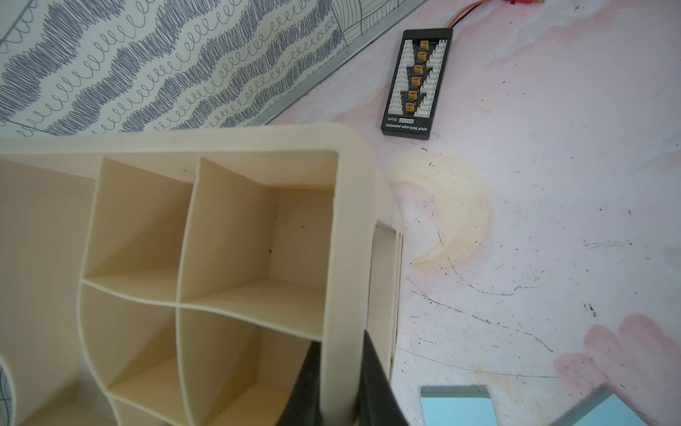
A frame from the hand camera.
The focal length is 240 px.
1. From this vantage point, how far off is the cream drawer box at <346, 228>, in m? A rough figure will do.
0.07 metres
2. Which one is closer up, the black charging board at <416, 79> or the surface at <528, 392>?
the surface at <528, 392>
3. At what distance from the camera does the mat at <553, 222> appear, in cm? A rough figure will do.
27 centimetres
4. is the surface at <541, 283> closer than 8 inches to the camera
no
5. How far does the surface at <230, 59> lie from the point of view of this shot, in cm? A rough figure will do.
35 centimetres
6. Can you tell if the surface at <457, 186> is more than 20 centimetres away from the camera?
yes
